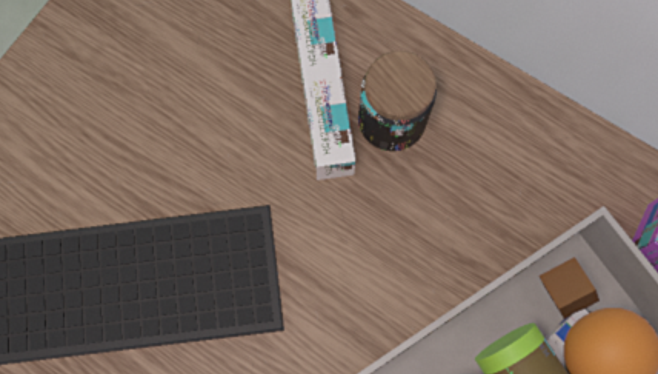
* **Distance (point (591, 234), the block @ (569, 288)):** 79 millimeters
* **estimated depth of point (591, 234):** 791 millimeters
* **Distance (the jar @ (397, 100), point (136, 333)):** 342 millimeters
